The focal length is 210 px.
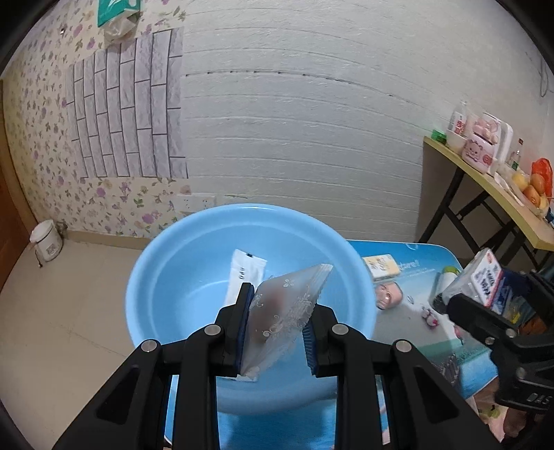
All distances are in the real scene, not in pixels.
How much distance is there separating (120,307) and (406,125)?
1.476m

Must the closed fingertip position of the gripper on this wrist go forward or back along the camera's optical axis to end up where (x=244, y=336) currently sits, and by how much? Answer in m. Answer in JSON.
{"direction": "back", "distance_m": 0.050}

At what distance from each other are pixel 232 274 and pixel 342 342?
0.760 ft

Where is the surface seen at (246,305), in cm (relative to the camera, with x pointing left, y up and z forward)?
(1.4, -3.3, 9.6)

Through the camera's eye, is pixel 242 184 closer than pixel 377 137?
No

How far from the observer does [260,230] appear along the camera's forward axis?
0.304 metres

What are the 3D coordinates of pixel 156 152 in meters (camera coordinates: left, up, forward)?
(0.465, 0.319, 0.686)

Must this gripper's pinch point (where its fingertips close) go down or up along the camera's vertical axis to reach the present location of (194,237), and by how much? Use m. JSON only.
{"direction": "up", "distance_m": 0.031}

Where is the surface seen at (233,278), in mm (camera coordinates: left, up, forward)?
(57, -59, 279)

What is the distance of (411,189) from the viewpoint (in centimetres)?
77.9

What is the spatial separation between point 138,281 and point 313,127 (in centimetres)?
67.0

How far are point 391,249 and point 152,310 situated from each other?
16.84 inches

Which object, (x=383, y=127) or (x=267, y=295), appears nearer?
(x=267, y=295)

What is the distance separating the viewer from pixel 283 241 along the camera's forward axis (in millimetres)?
303

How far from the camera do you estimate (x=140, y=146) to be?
2.173ft

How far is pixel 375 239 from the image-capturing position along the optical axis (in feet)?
3.186

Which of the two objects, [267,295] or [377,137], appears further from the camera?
[377,137]

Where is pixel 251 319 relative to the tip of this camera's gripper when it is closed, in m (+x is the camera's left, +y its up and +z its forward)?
(0.011, -0.004, -0.039)

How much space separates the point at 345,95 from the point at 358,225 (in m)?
0.566

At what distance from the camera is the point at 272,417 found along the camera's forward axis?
0.168 metres

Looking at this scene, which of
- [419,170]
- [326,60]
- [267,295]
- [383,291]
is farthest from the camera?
[419,170]

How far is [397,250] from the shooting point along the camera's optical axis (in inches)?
15.68

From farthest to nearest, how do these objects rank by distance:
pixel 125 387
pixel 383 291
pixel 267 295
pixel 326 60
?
pixel 326 60 > pixel 383 291 > pixel 267 295 > pixel 125 387

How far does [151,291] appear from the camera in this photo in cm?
19.7

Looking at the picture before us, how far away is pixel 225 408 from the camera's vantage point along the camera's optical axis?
11.1 cm

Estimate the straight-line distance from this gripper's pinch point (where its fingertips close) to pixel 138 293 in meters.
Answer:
0.147

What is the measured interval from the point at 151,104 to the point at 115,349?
40.19 inches
